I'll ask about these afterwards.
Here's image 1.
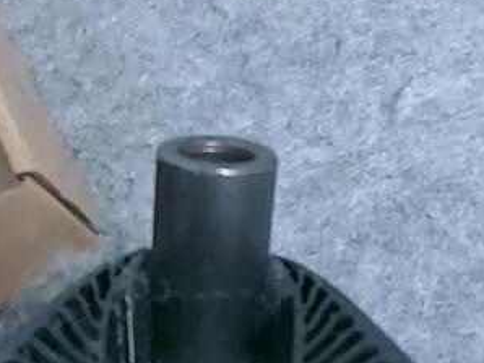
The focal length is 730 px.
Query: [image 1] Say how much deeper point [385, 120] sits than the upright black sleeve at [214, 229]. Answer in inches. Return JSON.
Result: {"answer_in": 4.3}
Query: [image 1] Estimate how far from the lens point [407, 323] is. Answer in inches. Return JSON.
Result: {"answer_in": 7.6}
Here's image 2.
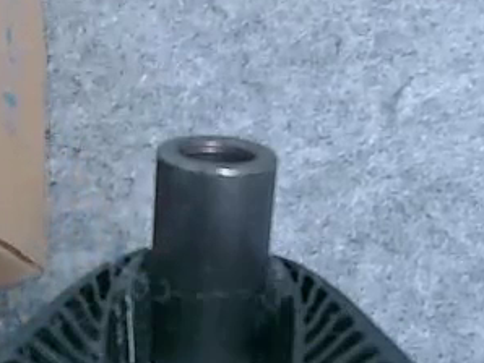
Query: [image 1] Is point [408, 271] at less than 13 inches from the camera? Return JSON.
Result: {"answer": true}
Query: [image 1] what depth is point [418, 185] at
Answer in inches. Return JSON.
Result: {"answer_in": 8.1}
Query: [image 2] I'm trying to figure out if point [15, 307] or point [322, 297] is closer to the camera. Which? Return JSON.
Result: {"answer": "point [322, 297]"}
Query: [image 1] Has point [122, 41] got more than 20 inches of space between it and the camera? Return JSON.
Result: {"answer": false}
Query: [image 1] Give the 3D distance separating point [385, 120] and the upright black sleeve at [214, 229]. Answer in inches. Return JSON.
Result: {"answer_in": 4.7}
